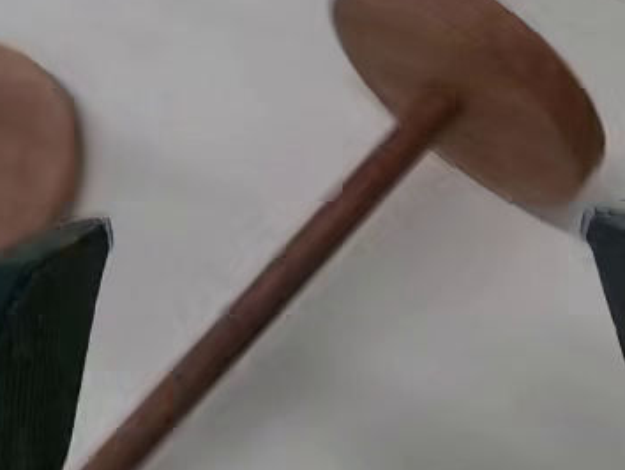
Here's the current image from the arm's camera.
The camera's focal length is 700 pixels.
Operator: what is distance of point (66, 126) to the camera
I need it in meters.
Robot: 0.259 meters.
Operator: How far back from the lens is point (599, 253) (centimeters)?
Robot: 10.1 centimeters.
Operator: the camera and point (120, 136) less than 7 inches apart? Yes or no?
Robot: No.
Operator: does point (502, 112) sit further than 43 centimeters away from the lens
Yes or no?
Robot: No.
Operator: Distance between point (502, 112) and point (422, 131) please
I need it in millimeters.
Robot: 23 millimeters.
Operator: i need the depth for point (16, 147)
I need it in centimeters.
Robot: 25.7 centimeters.
